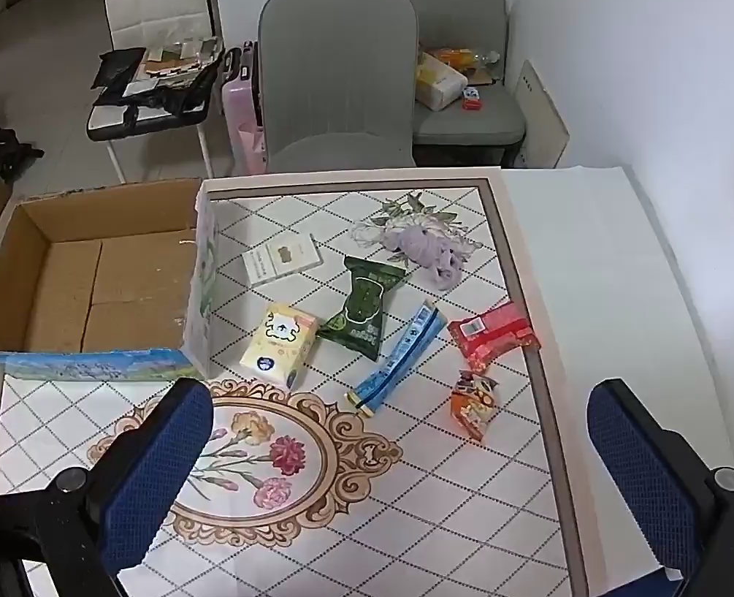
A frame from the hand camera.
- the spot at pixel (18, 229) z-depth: 0.549 meters
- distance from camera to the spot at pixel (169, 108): 1.196 meters
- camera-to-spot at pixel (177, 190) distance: 0.585 meters
